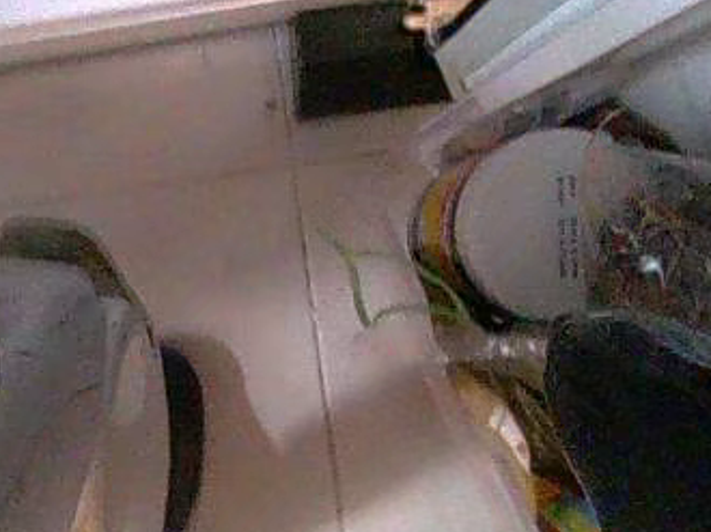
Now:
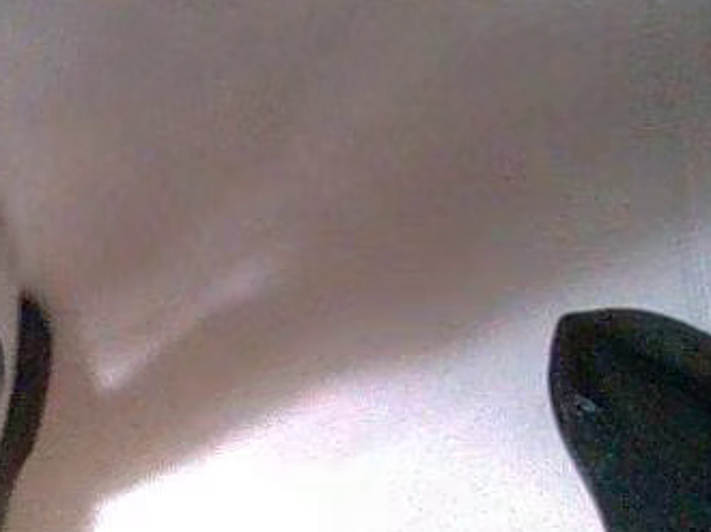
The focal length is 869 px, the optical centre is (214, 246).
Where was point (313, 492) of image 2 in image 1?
out of view
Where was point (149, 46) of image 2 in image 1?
out of view
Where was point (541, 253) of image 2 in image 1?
out of view
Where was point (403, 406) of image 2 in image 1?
out of view
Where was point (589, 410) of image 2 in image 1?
on the gripper
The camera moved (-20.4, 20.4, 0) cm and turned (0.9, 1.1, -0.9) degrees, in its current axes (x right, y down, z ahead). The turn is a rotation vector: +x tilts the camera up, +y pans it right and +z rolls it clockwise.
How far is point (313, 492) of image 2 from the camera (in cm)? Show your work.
In image 1: out of view, so can't triangulate
Depth ≈ 57.1 cm
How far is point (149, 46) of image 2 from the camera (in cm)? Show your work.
In image 1: out of view, so can't triangulate
Depth ≈ 56.3 cm
